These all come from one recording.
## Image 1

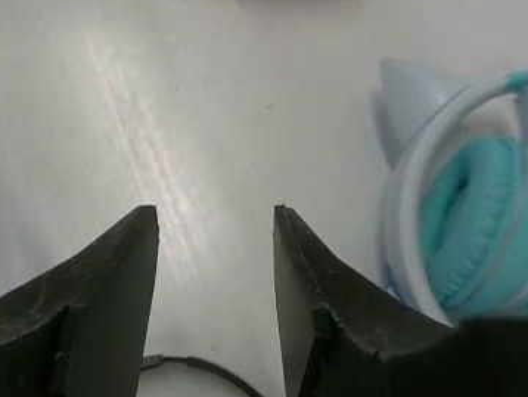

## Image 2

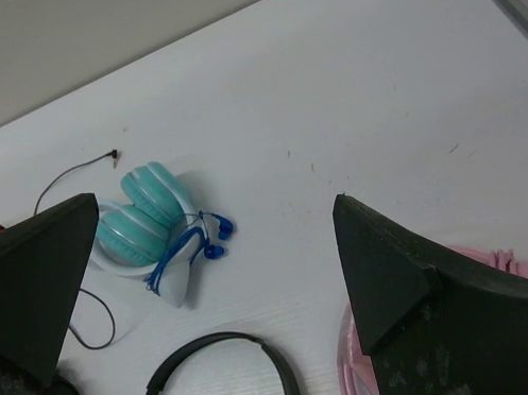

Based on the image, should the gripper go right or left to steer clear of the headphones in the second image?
right
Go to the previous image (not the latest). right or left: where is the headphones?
right
